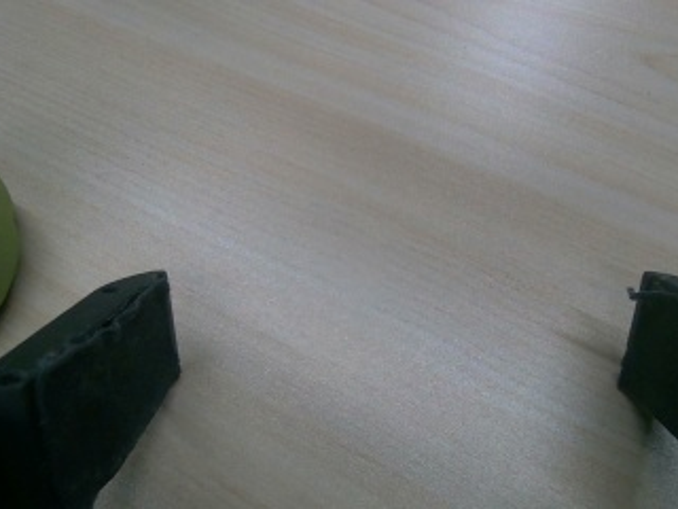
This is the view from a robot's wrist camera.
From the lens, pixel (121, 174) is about 4.8 in away.
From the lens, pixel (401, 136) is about 4.9 in away.
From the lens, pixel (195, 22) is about 5.9 in away.
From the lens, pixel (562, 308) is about 4.0 in away.
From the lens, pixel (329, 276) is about 4.2 in away.
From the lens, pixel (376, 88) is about 5.3 in away.
